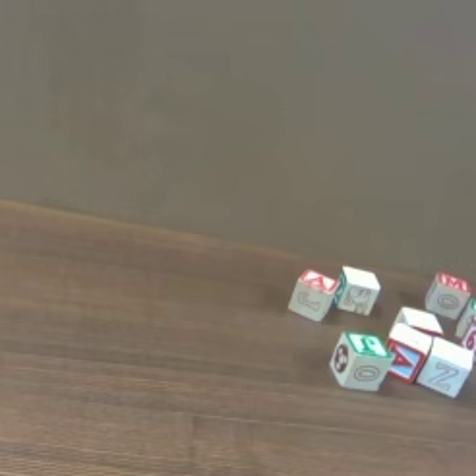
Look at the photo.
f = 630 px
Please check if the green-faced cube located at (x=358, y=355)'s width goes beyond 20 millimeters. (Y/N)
Y
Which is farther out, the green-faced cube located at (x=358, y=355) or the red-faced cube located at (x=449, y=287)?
red-faced cube
